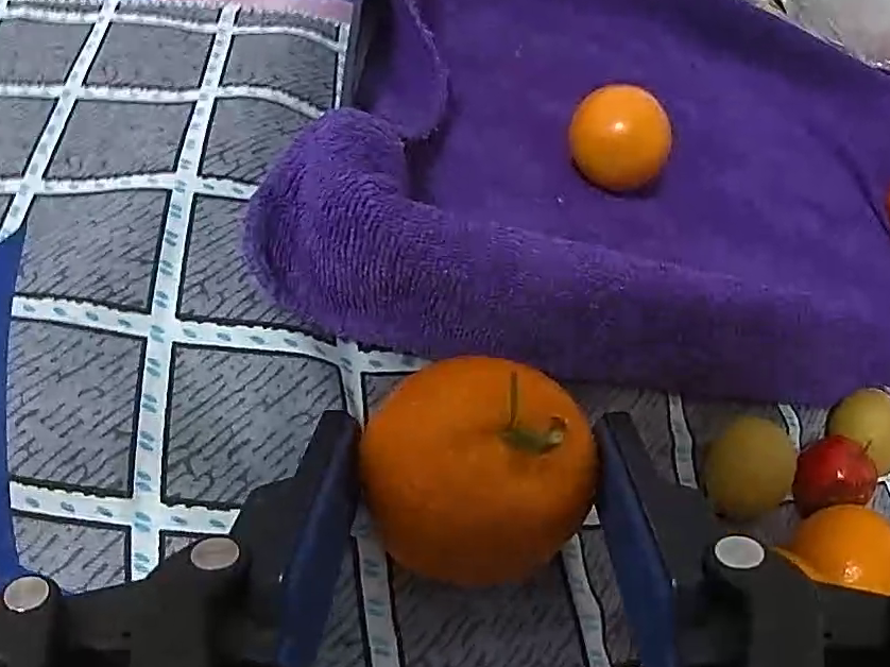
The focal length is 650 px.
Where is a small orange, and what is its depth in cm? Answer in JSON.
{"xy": [620, 126], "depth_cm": 18.6}
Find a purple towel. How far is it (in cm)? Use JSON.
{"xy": [431, 222], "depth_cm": 12.4}
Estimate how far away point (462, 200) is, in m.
0.18
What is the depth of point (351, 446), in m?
0.10
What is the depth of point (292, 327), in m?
0.14
